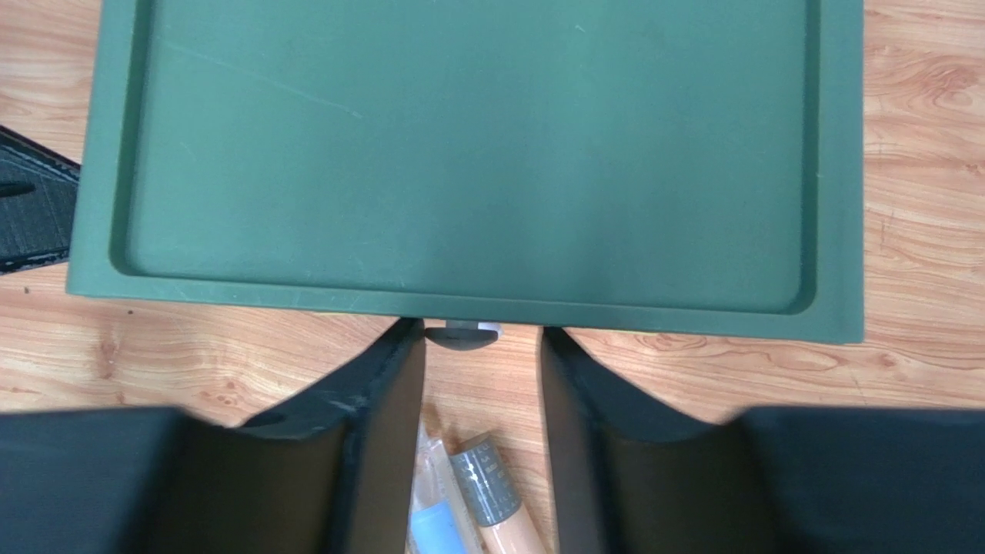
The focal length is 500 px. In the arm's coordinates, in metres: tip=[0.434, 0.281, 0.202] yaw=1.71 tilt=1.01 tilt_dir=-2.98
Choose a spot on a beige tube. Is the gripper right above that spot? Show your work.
Beige tube: pixel (495, 502)
Going straight down, the gripper lands at: (484, 332)
Error right in the picture: about -0.003 m
Error up in the picture: about -0.098 m
Picture right, in the arm's axes = (cos(yaw), sin(yaw)) = (cos(1.71), sin(1.71)) = (-0.139, 0.990)
Picture up, in the arm's axes = (-sin(yaw), cos(yaw)) = (-0.990, -0.139)
Move = error right * picture right + error up * picture up = -0.003 * (-0.139, 0.990) + (-0.098) * (-0.990, -0.139) = (0.097, 0.011) m
Goal = tip + move = (0.434, 0.281) + (0.097, 0.011) = (0.531, 0.292) m
Length of the move = sqrt(0.097^2 + 0.011^2) = 0.098 m
Lined up (within 0.02 m)? 0.098 >= 0.02, so no
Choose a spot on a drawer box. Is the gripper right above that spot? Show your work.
Drawer box: pixel (462, 150)
Going straight down, the gripper lands at: (484, 332)
Error right in the picture: about -0.002 m
Error up in the picture: about 0.042 m
Picture right, in the arm's axes = (cos(yaw), sin(yaw)) = (cos(1.71), sin(1.71)) = (-0.139, 0.990)
Picture up, in the arm's axes = (-sin(yaw), cos(yaw)) = (-0.990, -0.139)
Move = error right * picture right + error up * picture up = -0.002 * (-0.139, 0.990) + 0.042 * (-0.990, -0.139) = (-0.041, -0.008) m
Goal = tip + move = (0.434, 0.281) + (-0.041, -0.008) = (0.393, 0.273) m
Length of the move = sqrt((-0.041)^2 + (-0.008)^2) = 0.042 m
Lined up (within 0.02 m)? 0.042 >= 0.02, so no
